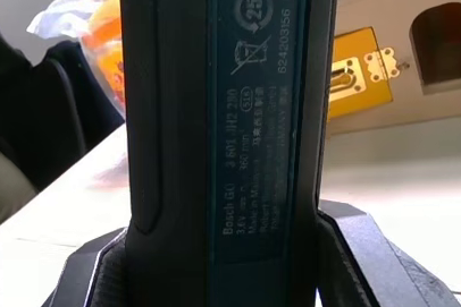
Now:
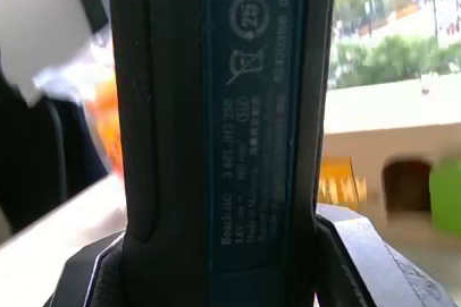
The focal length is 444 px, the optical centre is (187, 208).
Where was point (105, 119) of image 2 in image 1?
[105, 52]
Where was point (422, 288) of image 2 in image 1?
on the gripper
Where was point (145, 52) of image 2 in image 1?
on the gripper
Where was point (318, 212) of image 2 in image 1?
on the gripper
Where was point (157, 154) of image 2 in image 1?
on the gripper
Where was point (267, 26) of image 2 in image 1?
on the gripper
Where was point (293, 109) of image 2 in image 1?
on the gripper
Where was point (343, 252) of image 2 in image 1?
on the gripper
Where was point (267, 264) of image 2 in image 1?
on the gripper
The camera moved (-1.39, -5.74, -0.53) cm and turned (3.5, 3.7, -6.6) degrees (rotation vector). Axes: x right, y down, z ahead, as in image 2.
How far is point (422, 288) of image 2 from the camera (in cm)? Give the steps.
In image 1: it moves with the camera, so can't triangulate
Depth by eye ≈ 6.4 cm
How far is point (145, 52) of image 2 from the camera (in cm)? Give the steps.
In image 1: it moves with the camera, so can't triangulate
Depth by eye ≈ 6.3 cm
